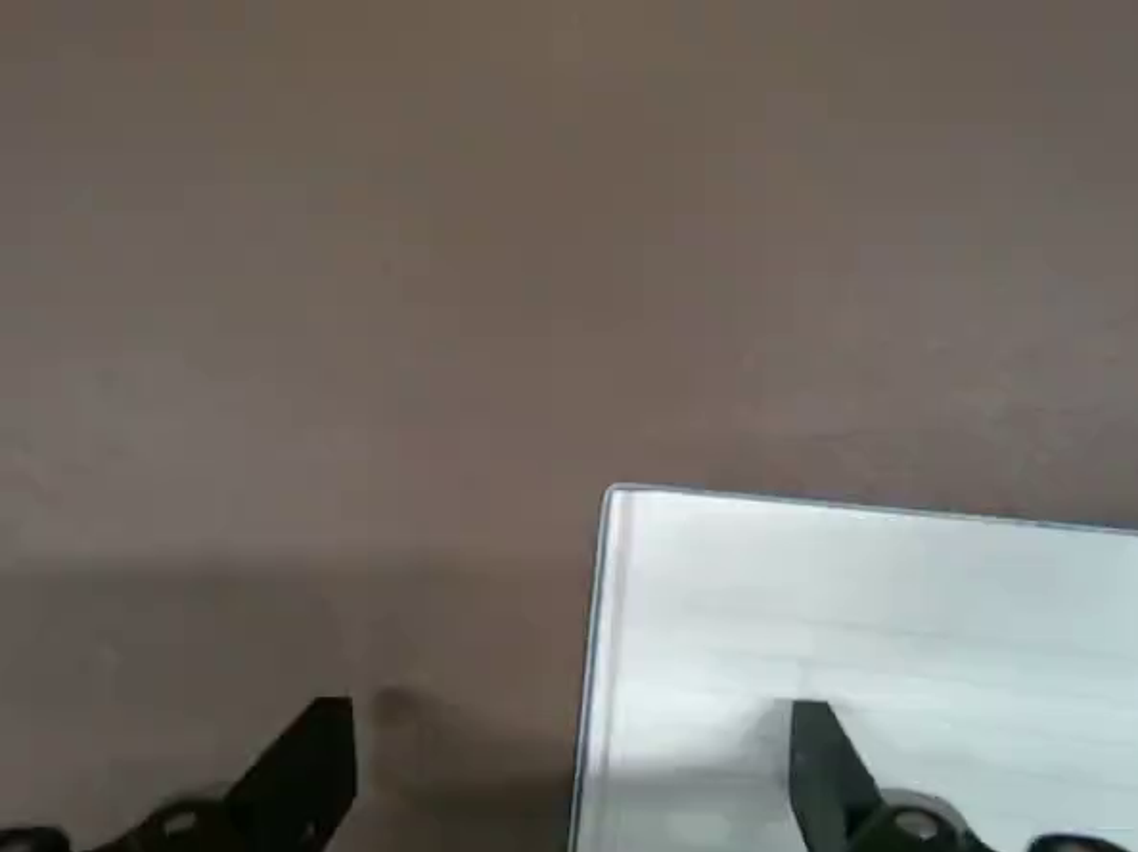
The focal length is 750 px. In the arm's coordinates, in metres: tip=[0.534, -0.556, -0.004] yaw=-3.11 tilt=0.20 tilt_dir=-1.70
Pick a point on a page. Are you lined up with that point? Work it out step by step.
Page: pixel (920, 613)
Spot straight below the gripper: (577, 710)
Offset right in the picture ≈ 0.069 m
Offset up in the picture ≈ 0.022 m
Picture right, in the arm's axes = (cos(yaw), sin(yaw)) = (cos(-3.11), sin(-3.11)) = (-1.000, -0.032)
Picture up, in the arm's axes = (-sin(yaw), cos(yaw)) = (0.032, -1.000)
Move = offset right × picture right + offset up × picture up = 0.069 × (-1.000, -0.032) + 0.022 × (0.032, -1.000) = (-0.068, -0.024) m
Target = tip + move = (0.534, -0.556) + (-0.068, -0.024) = (0.466, -0.580) m
Length of the move = √((-0.068)² + (-0.024)²) = 0.072 m
Lined up (within 0.02 m)? 0.072 ≥ 0.02, so no
